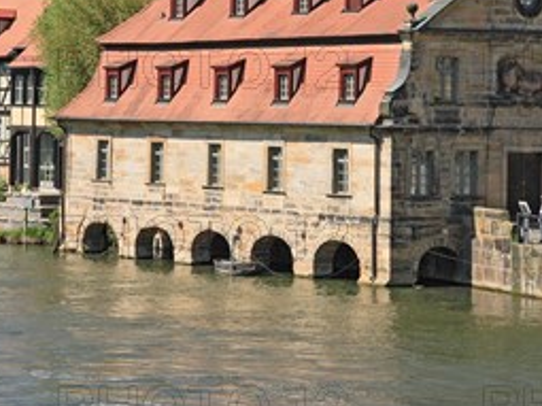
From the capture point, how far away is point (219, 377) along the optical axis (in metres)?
45.6

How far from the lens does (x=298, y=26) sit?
6599 cm

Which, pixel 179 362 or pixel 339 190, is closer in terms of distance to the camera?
pixel 179 362

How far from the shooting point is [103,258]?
231 feet

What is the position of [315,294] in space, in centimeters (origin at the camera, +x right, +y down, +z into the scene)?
(118, 242, 5940)

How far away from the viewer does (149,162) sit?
227 feet

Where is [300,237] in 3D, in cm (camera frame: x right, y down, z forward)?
(85, 97, 6354)

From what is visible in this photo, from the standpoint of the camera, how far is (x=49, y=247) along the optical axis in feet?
245

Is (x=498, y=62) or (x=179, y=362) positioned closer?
(x=179, y=362)

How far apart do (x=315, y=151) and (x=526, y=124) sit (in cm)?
605

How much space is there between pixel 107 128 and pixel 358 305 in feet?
54.3

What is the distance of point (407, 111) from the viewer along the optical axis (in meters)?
61.1

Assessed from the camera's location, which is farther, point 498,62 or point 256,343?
point 498,62

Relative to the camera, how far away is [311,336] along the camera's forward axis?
2016 inches

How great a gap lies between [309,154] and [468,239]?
5.19m

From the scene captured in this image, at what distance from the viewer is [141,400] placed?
42964 mm

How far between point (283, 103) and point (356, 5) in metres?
3.71

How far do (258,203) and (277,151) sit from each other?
1.66 m

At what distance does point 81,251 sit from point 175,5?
8.60 m

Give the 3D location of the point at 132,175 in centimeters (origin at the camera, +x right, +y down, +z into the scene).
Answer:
(-431, -86, 6975)

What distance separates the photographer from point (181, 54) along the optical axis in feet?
230
